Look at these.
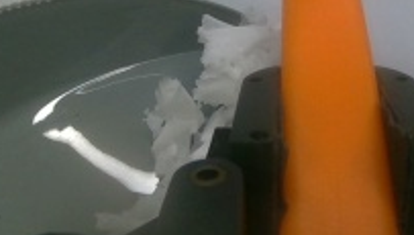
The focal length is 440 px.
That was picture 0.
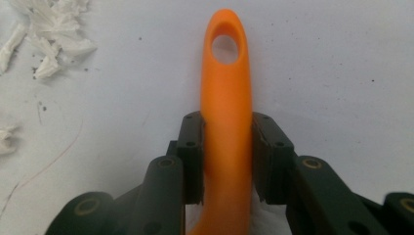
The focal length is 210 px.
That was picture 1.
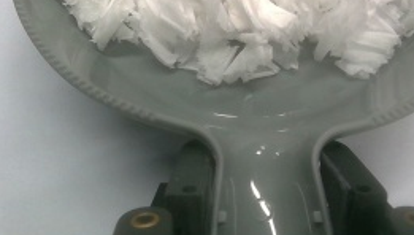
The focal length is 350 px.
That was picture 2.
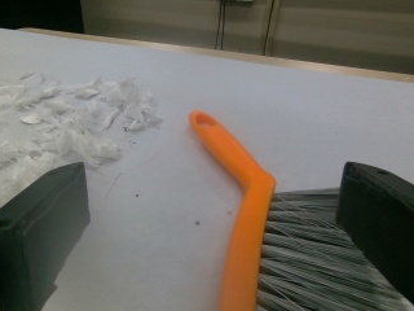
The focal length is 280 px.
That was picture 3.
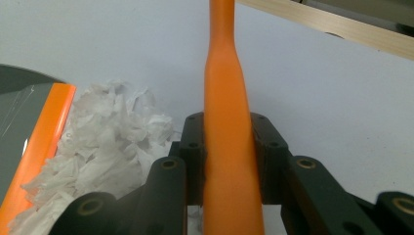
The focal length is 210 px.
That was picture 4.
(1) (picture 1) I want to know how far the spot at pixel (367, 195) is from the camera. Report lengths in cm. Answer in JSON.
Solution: {"result_cm": 10}
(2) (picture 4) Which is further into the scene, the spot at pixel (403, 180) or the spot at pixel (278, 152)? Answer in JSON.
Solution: {"result": "spot at pixel (403, 180)"}
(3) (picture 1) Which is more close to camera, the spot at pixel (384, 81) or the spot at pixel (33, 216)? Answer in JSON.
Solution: {"result": "spot at pixel (33, 216)"}
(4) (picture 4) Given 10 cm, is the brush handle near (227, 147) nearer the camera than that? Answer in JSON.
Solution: {"result": true}
